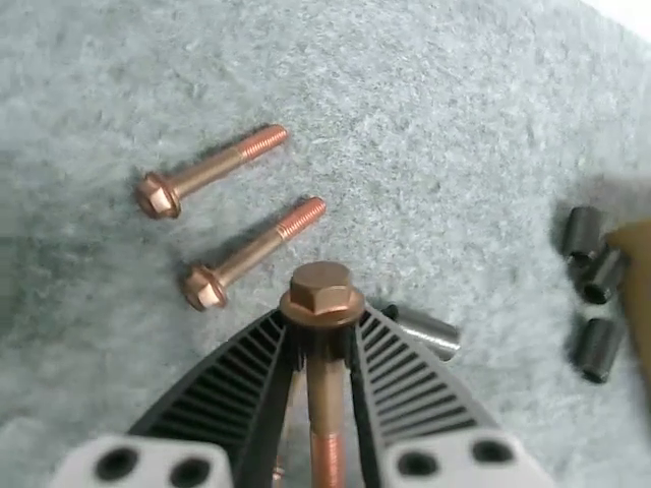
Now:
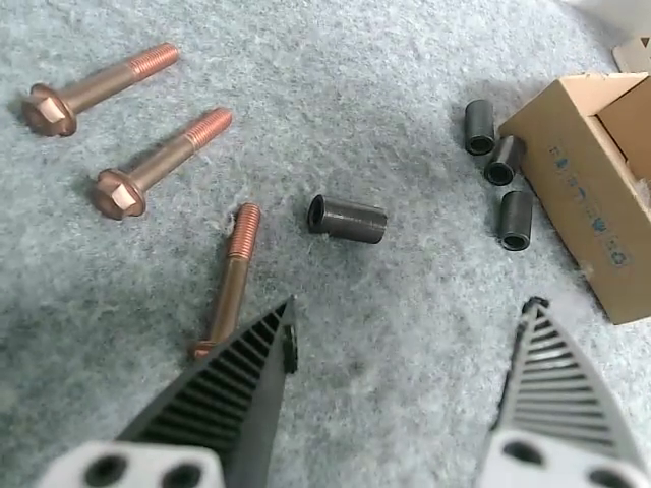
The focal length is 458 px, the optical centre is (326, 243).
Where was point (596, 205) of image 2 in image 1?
out of view
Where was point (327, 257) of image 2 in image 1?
hidden
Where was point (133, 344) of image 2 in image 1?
hidden
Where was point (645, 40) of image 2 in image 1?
out of view
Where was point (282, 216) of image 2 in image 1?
hidden
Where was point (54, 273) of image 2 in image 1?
[134, 358]
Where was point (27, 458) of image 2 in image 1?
out of view
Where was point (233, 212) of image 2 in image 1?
hidden
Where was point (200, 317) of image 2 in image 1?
hidden
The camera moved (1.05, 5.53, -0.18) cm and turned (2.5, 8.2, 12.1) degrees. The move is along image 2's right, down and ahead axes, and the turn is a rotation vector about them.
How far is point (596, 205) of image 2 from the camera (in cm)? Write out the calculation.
In image 1: out of view, so can't triangulate
Depth ≈ 27.8 cm
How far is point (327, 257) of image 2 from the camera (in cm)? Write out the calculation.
In image 1: hidden, so can't triangulate
Depth ≈ 21.1 cm
